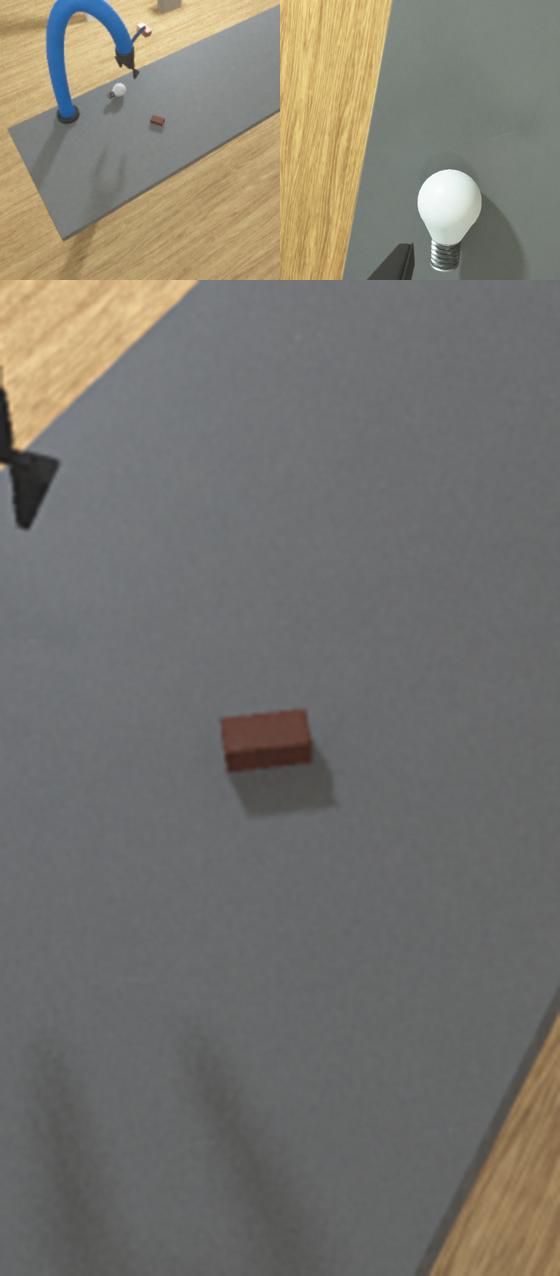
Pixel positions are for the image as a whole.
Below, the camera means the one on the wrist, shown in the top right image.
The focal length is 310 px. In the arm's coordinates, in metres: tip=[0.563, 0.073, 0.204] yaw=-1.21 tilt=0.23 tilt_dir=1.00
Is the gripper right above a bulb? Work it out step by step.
Bulb: pixel (448, 215)
Going straight down, the gripper lands at: (500, 172)
Error right in the picture ~ -0.036 m
Error up in the picture ~ -0.019 m
Picture right, in the arm's axes = (cos(yaw), sin(yaw)) = (cos(-1.21), sin(-1.21)) = (0.353, -0.936)
Picture up, in the arm's axes = (-sin(yaw), cos(yaw)) = (0.936, 0.353)
Move = error right * picture right + error up * picture up = -0.036 * (0.353, -0.936) + (-0.019) * (0.936, 0.353) = (-0.030, 0.027) m
New position = tip + move = (0.563, 0.073) + (-0.030, 0.027) = (0.533, 0.100) m
Distance to move = sqrt((-0.030)**2 + 0.027**2) = 0.040 m
Lined up (within 0.02 m)? 0.040 >= 0.02, so no
